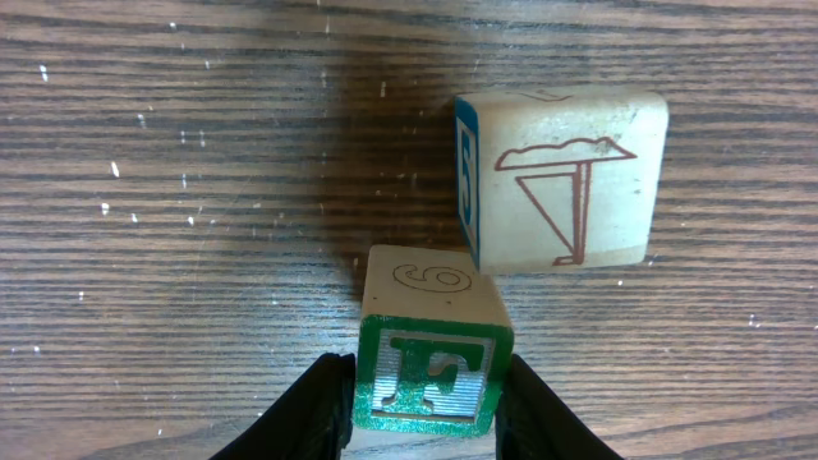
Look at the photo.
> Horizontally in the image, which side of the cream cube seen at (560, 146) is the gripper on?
Left.
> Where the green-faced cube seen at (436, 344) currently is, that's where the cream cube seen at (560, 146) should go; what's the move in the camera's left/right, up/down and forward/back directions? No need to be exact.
2 cm left / 4 cm down / 1 cm forward.
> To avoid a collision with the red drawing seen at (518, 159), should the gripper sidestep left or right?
Left.
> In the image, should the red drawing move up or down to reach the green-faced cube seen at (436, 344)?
Down.
